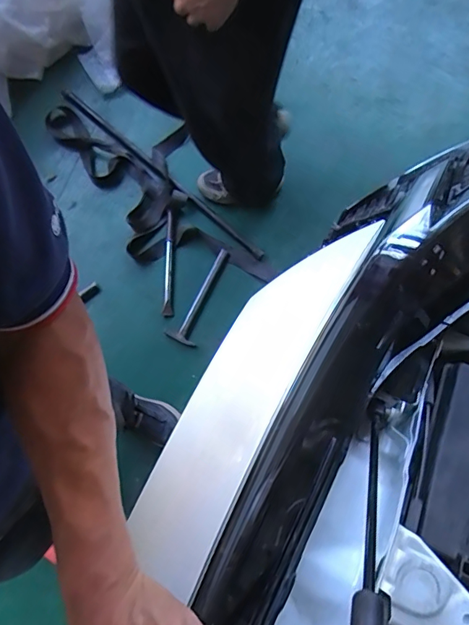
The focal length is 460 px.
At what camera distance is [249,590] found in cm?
37.8

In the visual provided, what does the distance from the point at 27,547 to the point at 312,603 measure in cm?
53.9

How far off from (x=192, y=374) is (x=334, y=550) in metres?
0.923

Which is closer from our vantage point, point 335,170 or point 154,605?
point 154,605

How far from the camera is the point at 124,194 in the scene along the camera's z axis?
1.523 m

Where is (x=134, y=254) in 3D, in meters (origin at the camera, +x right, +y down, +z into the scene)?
(-0.316, -0.183, 1.443)

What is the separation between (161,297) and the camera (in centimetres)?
139.2

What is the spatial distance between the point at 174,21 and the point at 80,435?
70.9cm

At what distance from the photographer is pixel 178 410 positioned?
51.51 inches

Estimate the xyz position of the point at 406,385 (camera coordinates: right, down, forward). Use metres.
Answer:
(0.185, 0.078, 0.490)

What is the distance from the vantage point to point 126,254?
144.6 centimetres

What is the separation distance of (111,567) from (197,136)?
0.892 meters

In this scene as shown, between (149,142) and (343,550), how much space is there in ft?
4.728

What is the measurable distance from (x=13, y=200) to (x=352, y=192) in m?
1.296

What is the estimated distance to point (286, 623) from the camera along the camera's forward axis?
428mm

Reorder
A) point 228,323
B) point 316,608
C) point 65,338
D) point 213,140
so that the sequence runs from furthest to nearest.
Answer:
point 228,323 > point 213,140 > point 316,608 > point 65,338

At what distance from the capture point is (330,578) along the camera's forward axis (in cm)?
43.3

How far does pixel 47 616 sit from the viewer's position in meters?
1.198

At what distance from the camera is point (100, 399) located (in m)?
0.370

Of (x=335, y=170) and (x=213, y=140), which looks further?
(x=335, y=170)

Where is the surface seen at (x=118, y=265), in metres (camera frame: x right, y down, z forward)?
(-0.365, -0.149, 1.436)

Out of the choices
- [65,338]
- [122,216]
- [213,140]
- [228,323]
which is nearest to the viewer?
[65,338]
